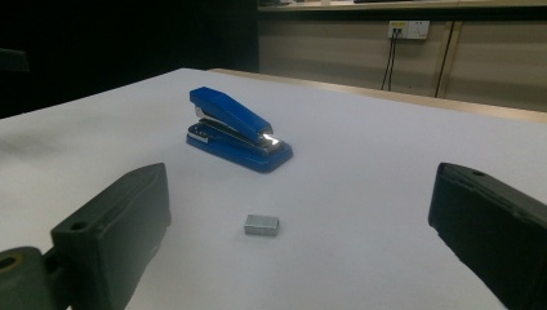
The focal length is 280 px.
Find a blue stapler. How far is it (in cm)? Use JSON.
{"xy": [230, 132], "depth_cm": 30.7}
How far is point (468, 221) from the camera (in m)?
0.07
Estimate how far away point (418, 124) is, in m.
0.34
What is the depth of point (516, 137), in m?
0.30
